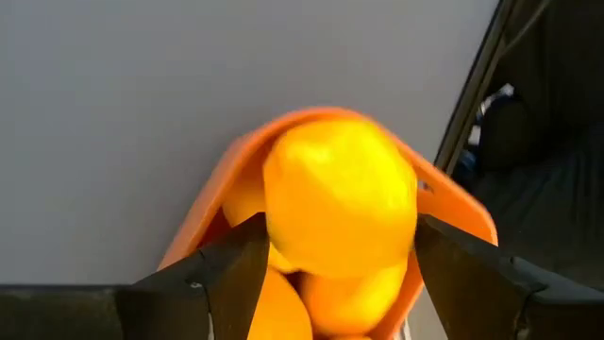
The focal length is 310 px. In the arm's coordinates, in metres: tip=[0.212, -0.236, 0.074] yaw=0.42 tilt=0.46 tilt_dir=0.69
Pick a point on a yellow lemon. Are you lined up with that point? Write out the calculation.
Yellow lemon: at (340, 199)
Going straight down, the gripper lands at: (332, 226)
Offset right in the image ≈ -0.009 m (measured parallel to the ground, though from here the point appears right of the landing spot)
Offset up in the image ≈ 0.017 m
Image right, in the arm's axes = (cos(yaw), sin(yaw)) = (cos(0.42), sin(0.42)) = (0.913, 0.408)
Image up, in the arm's axes = (-sin(yaw), cos(yaw)) = (-0.408, 0.913)
Move = offset right × image right + offset up × image up = -0.009 × (0.913, 0.408) + 0.017 × (-0.408, 0.913) = (-0.015, 0.012) m
Target = tip + move = (0.212, -0.236) + (-0.015, 0.012) = (0.197, -0.224) m
Distance to move = √((-0.015)² + 0.012²) = 0.019 m
Lined up (within 0.02 m)? 0.019 < 0.02, so yes
